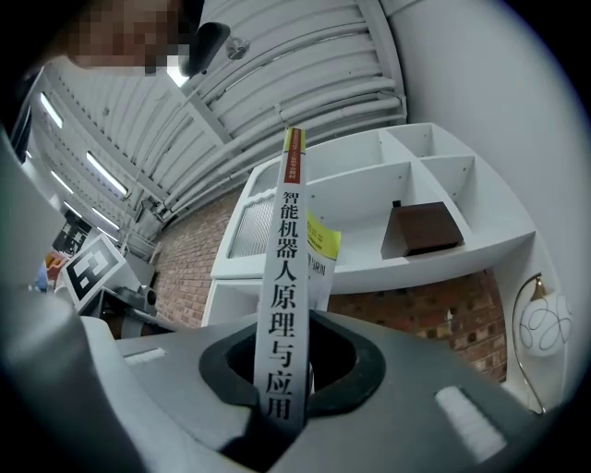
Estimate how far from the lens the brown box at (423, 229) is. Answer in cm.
Maybe 20.8 centimetres.
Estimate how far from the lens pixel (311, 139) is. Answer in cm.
Maybe 111.4 centimetres.
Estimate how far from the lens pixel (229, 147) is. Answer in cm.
Maybe 116.7 centimetres.
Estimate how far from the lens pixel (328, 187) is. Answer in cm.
Maybe 47.2 centimetres.
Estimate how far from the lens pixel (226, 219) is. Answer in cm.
Maybe 126.5 centimetres.
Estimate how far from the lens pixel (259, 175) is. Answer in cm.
Maybe 67.2 centimetres.
